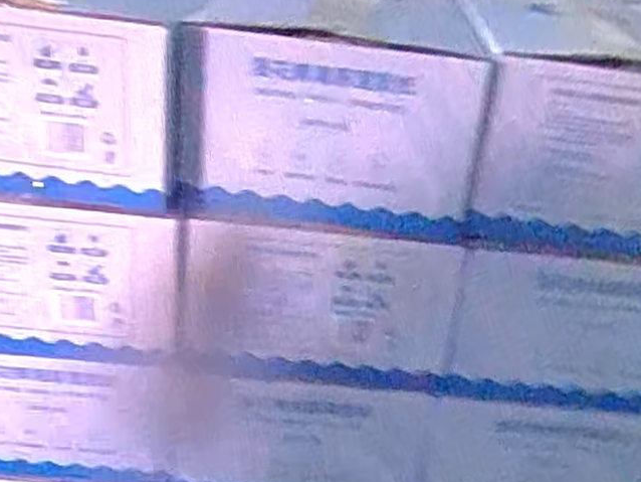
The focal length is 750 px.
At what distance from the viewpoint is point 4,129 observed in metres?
0.469

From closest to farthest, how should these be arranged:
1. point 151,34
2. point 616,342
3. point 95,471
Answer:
point 151,34 < point 616,342 < point 95,471

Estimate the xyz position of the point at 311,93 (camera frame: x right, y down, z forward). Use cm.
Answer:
(-0.5, -9.0, 46.1)

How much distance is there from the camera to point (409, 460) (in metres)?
0.568

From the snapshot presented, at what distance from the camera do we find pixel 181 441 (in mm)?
569

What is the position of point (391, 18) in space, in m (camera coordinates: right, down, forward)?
(0.083, -0.261, 0.887)

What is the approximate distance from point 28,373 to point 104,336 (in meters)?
0.075

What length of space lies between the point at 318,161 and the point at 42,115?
0.564 ft

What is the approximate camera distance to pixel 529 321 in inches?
20.15

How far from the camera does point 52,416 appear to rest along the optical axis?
1.851 feet

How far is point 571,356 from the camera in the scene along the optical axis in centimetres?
52.1

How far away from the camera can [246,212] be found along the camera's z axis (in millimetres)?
486

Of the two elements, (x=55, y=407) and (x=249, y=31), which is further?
(x=55, y=407)

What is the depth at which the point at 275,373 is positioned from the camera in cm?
53.7

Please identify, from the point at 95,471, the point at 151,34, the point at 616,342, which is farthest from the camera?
the point at 95,471

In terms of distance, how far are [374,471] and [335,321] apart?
13.5cm

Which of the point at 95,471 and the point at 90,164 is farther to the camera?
the point at 95,471

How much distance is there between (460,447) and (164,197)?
283mm

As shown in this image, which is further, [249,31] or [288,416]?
[288,416]

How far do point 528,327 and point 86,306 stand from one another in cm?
30.1

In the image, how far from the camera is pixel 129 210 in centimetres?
48.7

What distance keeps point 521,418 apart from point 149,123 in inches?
13.38

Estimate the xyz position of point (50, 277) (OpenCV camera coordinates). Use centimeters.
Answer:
(-17.9, 2.4, 50.5)
